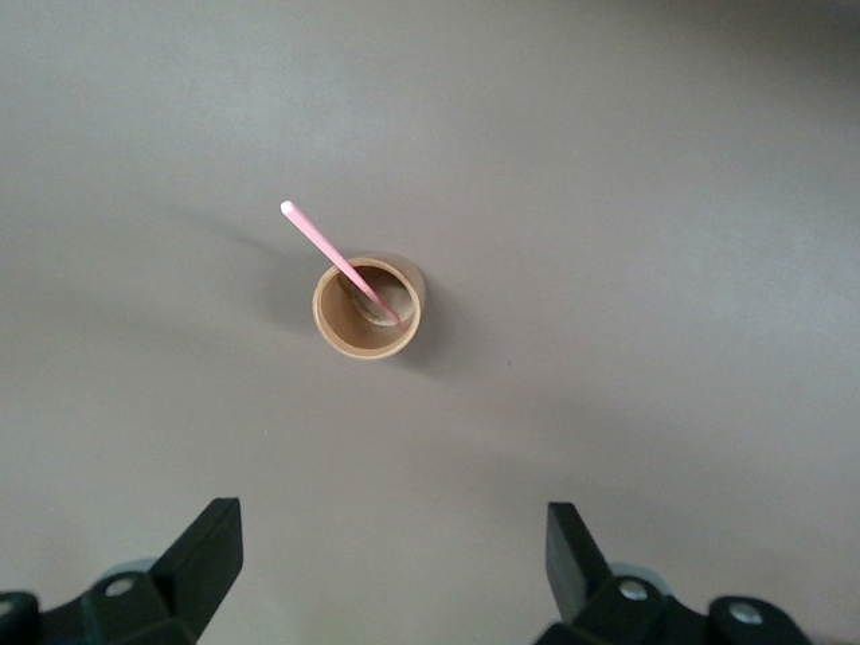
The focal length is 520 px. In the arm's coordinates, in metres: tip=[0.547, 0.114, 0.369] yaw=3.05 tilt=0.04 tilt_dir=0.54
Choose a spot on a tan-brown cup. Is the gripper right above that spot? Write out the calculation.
Tan-brown cup: at (356, 328)
Spot straight below the gripper: (432, 331)
Offset right in the image ≈ -0.069 m
Offset up in the image ≈ 0.011 m
Image right, in the arm's axes = (cos(yaw), sin(yaw)) = (cos(3.05), sin(3.05)) = (-0.996, 0.091)
Image up, in the arm's axes = (-sin(yaw), cos(yaw)) = (-0.091, -0.996)
Move = offset right * image right + offset up * image up = -0.069 * (-0.996, 0.091) + 0.011 * (-0.091, -0.996) = (0.068, -0.017) m
Goal = tip + move = (0.547, 0.114) + (0.068, -0.017) = (0.615, 0.097) m
Length of the move = sqrt(0.068^2 + (-0.017)^2) = 0.070 m
Lined up (within 0.02 m)? 0.070 >= 0.02, so no
